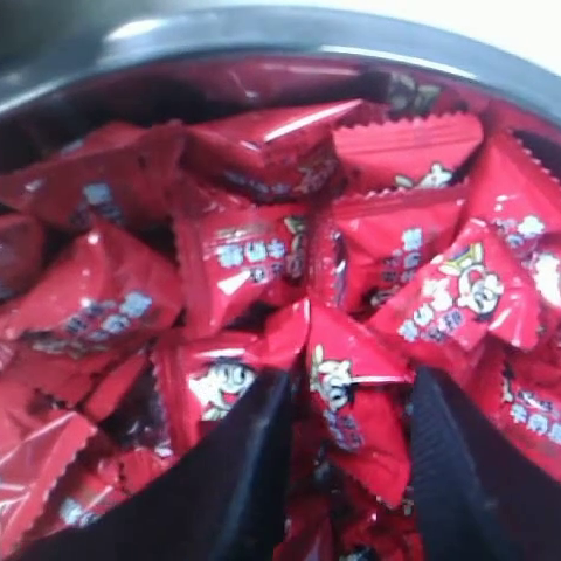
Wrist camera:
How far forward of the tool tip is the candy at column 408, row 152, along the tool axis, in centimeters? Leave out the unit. 0.9
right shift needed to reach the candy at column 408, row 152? yes
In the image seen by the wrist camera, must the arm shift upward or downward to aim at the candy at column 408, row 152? up
